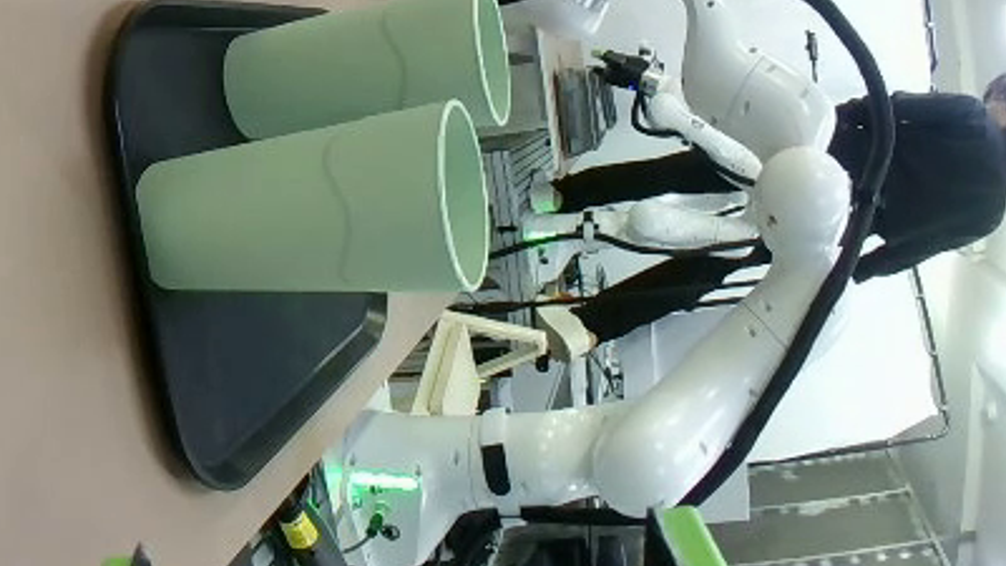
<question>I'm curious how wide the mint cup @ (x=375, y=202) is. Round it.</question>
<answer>Around 7 cm.</answer>
